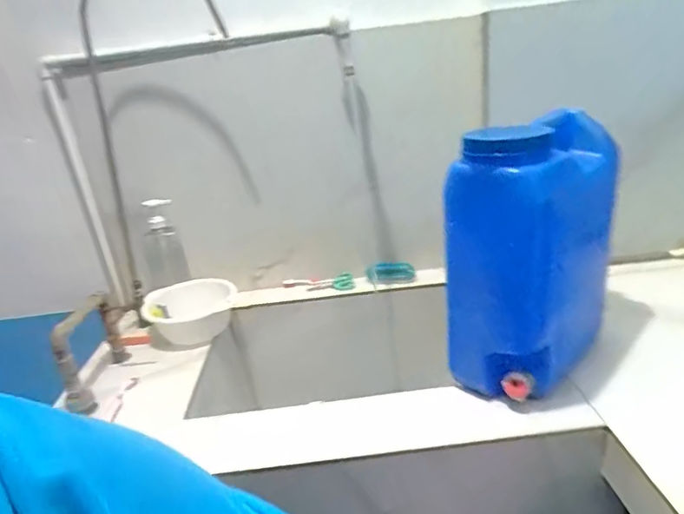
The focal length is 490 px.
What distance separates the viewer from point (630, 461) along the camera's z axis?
0.70 metres

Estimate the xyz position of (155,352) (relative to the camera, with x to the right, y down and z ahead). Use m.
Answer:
(-0.384, 0.196, 1.008)

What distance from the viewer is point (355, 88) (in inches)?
37.99

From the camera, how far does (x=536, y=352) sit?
0.73 metres

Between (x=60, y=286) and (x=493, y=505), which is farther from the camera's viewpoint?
(x=60, y=286)

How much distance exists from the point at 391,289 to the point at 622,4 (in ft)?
2.56

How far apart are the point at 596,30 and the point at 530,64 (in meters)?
0.15

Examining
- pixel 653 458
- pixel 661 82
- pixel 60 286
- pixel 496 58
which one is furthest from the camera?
pixel 60 286

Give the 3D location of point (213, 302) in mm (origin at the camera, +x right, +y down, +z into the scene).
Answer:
(-277, 99, 1060)

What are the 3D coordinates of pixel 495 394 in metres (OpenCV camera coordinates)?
(0.249, 0.223, 0.794)

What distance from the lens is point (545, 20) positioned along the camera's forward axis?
98.7cm

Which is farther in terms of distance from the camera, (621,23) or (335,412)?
(621,23)

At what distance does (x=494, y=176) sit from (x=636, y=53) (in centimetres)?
69.8

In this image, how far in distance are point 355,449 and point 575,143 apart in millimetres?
548

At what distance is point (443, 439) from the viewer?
72.6 centimetres

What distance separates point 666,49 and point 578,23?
0.23m

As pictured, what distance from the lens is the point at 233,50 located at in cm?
104.8

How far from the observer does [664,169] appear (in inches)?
47.65

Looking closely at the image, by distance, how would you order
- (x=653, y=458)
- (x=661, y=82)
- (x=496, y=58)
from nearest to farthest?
(x=653, y=458)
(x=496, y=58)
(x=661, y=82)

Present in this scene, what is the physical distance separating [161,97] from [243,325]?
55.4 cm

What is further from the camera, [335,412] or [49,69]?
[49,69]

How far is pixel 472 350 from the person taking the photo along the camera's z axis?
781 millimetres

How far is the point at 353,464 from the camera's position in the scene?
712mm
